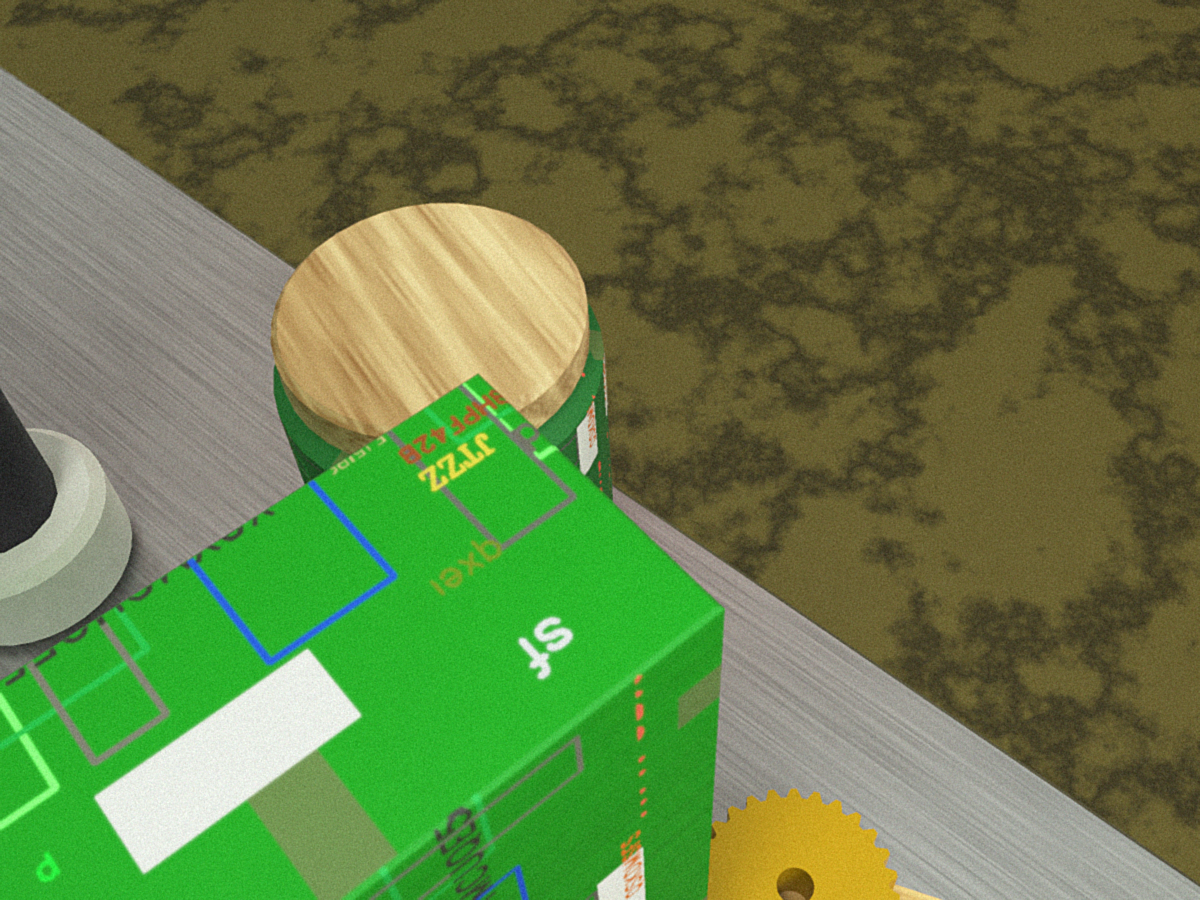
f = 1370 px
[request] Could you estimate how far the spot at [557, 335] is from the camera? Reply in plain English.
[reply] Approximately 342 mm.
[request] what depth is the spot at [565, 677] at
Reply in plain English.
[reply] Roughly 193 mm.
[request] Distance from camera to the spot at [424, 767]: does it exceed 100 mm? Answer yes or no.
[reply] yes
[request] distance camera the spot at [592, 462]
Reply in plain English.
[reply] Roughly 372 mm.
[request] So which is further, the spot at [1175, 362] or the spot at [273, 154]? Reply in plain English.
[reply] Farther: the spot at [273, 154]
[request] How far away does the spot at [780, 353] sit from the point where this was shot? Reply in plain English.
[reply] Approximately 1465 mm.
[request] Say how far the spot at [424, 767] is from the spot at [780, 353]. Reply in plain English.
[reply] It comes to 1306 mm.
